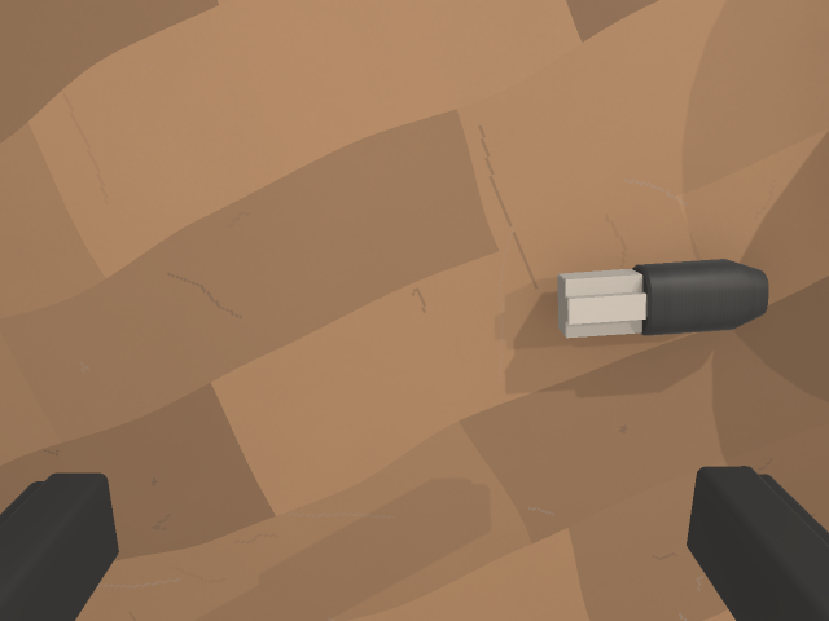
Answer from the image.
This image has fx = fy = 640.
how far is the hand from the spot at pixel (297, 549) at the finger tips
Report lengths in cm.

~5.5 cm

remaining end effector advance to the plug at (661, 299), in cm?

~2.6 cm

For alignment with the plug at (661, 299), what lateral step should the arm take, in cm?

right by 4.8 cm

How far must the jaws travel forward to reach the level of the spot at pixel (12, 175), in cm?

~4.2 cm

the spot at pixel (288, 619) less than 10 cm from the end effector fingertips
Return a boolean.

true

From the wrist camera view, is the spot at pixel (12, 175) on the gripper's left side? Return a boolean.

true

